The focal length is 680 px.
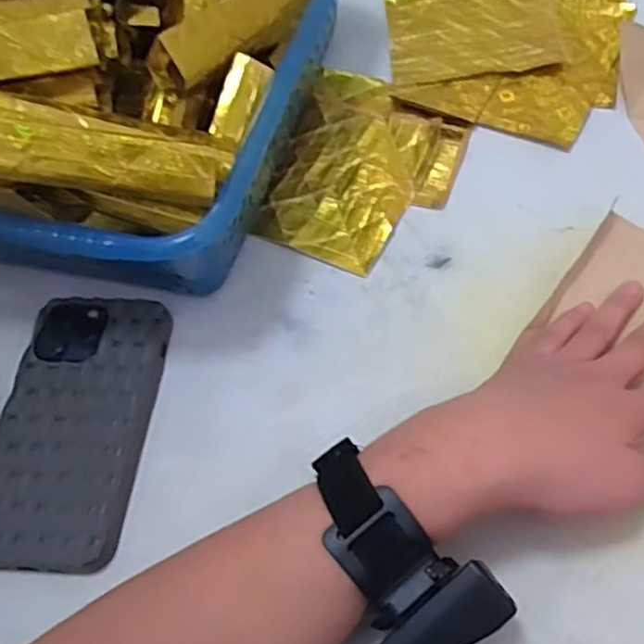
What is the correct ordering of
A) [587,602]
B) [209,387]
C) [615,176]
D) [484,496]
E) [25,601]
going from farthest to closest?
[615,176] → [209,387] → [25,601] → [587,602] → [484,496]

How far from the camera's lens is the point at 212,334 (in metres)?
0.426

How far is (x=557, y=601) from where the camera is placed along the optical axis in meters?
0.310

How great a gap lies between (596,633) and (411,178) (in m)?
0.307

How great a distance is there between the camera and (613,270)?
0.407m

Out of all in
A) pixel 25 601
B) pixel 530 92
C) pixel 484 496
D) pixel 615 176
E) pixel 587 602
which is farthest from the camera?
pixel 530 92

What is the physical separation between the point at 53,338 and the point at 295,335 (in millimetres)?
144

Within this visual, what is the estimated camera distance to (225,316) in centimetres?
43.3

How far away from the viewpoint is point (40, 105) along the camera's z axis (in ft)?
1.241

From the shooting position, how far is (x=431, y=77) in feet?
1.699

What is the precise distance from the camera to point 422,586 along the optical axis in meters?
0.282

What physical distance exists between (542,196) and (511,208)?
24mm

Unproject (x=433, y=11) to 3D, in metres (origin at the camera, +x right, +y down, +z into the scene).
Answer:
(0.092, -0.246, 0.560)

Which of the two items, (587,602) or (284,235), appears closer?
(587,602)

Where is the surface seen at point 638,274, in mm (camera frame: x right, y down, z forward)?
(196, -29, 403)

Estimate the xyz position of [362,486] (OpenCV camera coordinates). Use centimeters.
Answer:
(1.8, 7.1, 28.5)

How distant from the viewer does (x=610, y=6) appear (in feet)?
1.739

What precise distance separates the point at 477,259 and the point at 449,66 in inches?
6.96

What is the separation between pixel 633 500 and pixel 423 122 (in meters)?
0.300

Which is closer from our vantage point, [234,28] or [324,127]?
[234,28]

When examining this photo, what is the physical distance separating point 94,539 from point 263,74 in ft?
0.917

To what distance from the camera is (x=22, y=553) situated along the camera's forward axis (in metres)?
0.359
